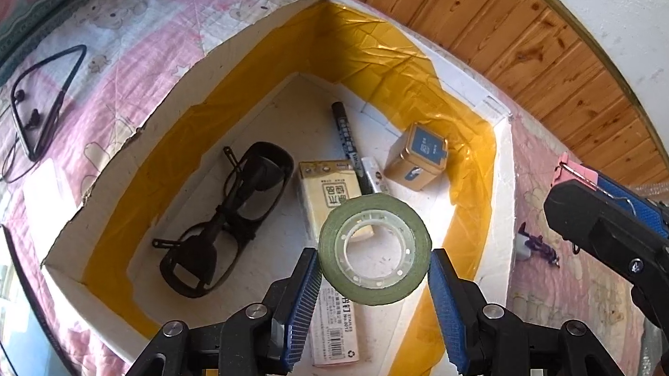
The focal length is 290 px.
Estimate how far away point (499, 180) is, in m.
0.23
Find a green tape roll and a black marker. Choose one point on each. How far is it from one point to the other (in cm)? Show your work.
Green tape roll: at (372, 209), depth: about 12.3 cm
Black marker: at (338, 109), depth: about 31.1 cm
Difference in the image plane: about 9.7 cm
Depth difference = 31.1 - 12.3 = 18.8 cm
Straight-line distance = sqrt(difference in the image plane^2 + depth difference^2) = sqrt(9.7^2 + 18.8^2) = 21.2 cm
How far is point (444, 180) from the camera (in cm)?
33.7
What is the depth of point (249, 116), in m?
0.26
